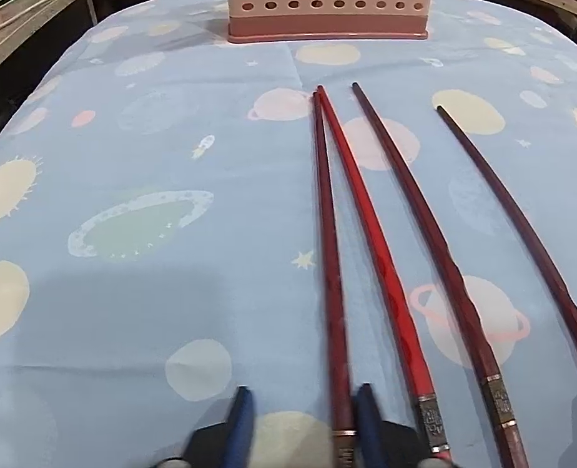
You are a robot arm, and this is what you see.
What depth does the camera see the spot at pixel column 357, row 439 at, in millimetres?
About 106 millimetres
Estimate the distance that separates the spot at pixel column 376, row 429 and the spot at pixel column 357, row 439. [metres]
About 0.024 metres
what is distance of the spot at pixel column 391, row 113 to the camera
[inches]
About 8.8 inches
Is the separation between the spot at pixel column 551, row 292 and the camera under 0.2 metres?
Yes
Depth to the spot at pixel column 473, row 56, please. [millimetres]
About 294 millimetres
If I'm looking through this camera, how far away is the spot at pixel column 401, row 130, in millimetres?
About 212 millimetres
